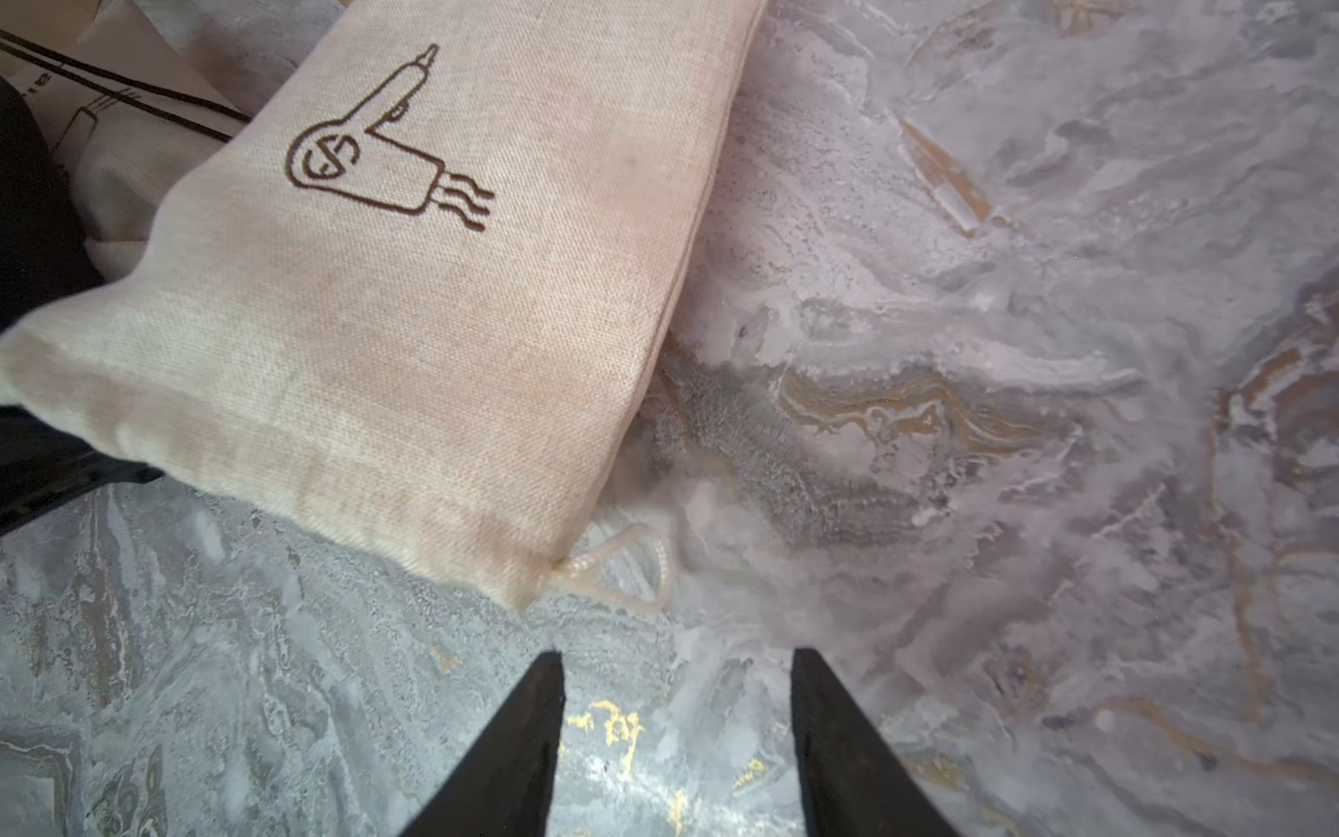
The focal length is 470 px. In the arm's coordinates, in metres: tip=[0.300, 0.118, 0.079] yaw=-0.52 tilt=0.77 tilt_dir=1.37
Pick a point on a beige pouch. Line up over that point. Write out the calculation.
Beige pouch: at (369, 347)
Going straight down, the gripper lands at: (731, 626)
Offset right in the image ~ -0.093 m
Offset up in the image ~ 0.076 m
Image right, in the arm's axes = (cos(yaw), sin(yaw)) = (cos(-0.52), sin(-0.52)) = (0.868, -0.497)
Image up, in the arm's axes = (-sin(yaw), cos(yaw)) = (0.497, 0.868)
Move = offset right * image right + offset up * image up = -0.093 * (0.868, -0.497) + 0.076 * (0.497, 0.868) = (-0.043, 0.112) m
Goal = tip + move = (0.300, 0.118) + (-0.043, 0.112) = (0.257, 0.230) m
Length of the move = sqrt((-0.043)**2 + 0.112**2) = 0.120 m
Lined up already (within 0.02 m)? 0.120 >= 0.02, so no
